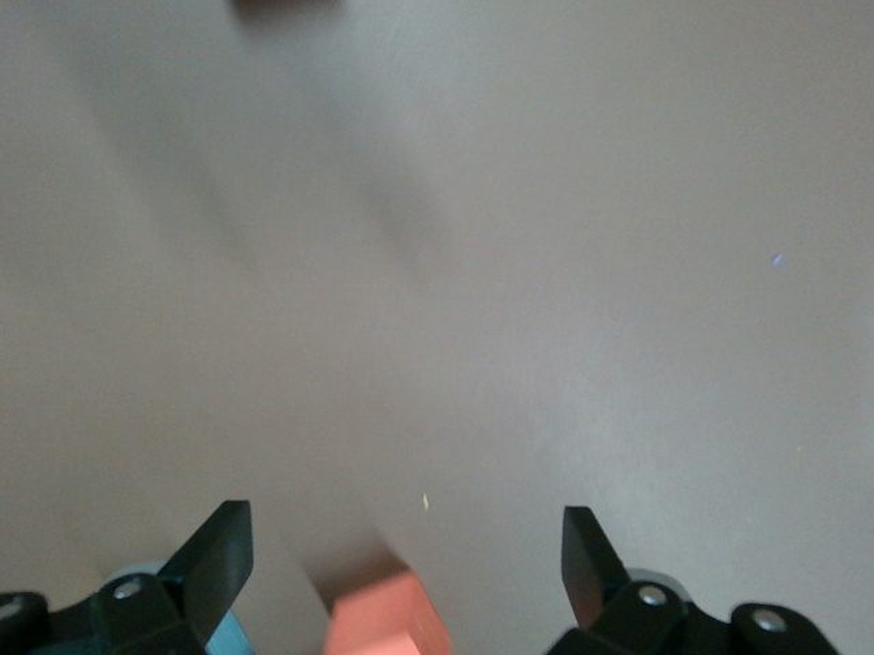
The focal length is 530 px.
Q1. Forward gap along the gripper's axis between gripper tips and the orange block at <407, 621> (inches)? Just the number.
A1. 5.7

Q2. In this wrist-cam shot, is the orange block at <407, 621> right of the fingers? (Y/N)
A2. N.

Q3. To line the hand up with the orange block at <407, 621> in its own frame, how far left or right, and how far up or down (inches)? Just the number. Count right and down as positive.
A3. (-0.4, 5.0)

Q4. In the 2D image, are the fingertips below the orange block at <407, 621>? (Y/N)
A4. N.

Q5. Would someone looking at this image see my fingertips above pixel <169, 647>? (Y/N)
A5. Y.

